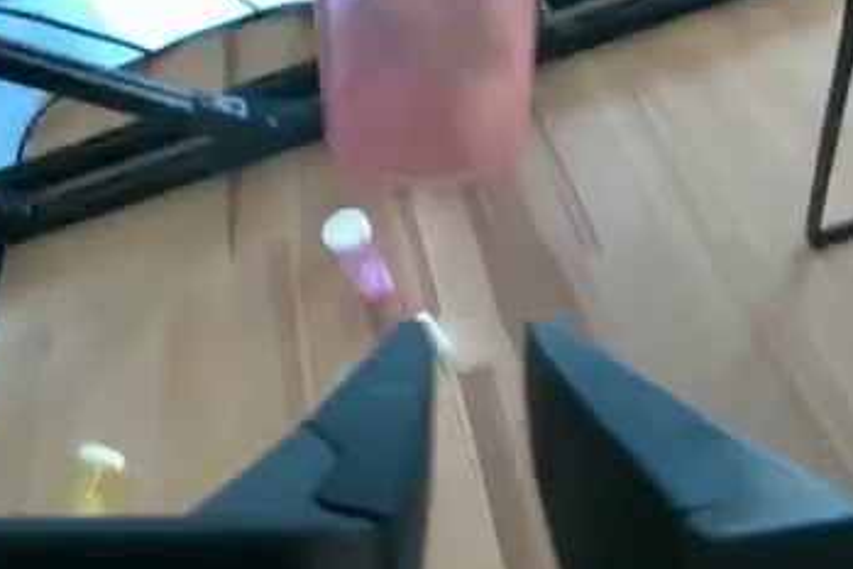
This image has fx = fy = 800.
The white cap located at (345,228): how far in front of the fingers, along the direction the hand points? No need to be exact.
32 centimeters
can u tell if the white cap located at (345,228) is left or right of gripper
left
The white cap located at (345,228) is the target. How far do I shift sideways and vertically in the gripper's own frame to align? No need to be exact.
left 5 centimeters, then down 11 centimeters
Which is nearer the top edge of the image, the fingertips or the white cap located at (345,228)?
the white cap located at (345,228)
